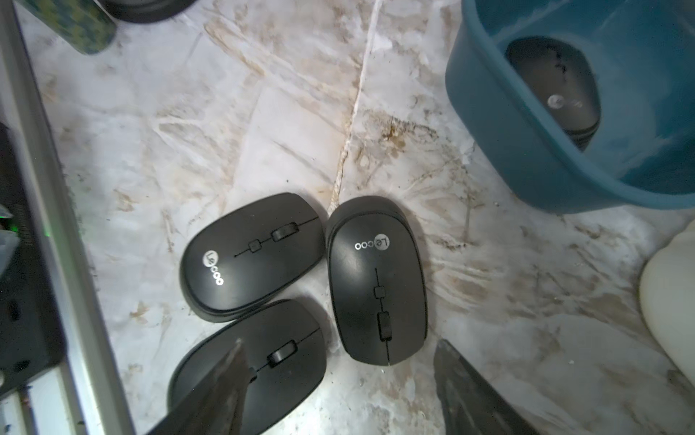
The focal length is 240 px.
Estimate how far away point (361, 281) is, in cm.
14.2
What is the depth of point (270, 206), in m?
0.16
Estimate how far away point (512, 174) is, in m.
0.16
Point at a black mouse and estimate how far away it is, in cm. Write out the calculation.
Location: (375, 268)
Edge pixels: (330, 288), (422, 273)
Size in pixels = √((422 − 330)² + (288 − 273)²) = 93 px
True size ≈ 5.6 cm
Depth = focal length × true size / size in pixels = 240 × 5.6 / 93 = 14.5 cm
